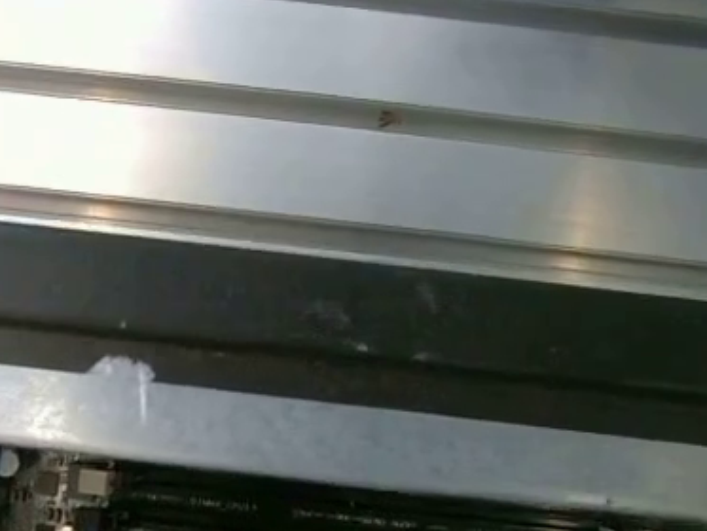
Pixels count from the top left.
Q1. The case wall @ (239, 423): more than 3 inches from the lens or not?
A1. no

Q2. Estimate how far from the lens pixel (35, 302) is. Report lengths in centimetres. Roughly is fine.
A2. 6 centimetres

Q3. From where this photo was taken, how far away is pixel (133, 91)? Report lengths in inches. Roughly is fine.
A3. 9 inches

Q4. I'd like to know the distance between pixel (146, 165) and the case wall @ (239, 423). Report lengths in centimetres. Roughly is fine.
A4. 19 centimetres

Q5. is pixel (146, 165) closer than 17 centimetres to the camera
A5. no

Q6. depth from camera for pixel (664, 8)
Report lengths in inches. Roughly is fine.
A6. 10 inches

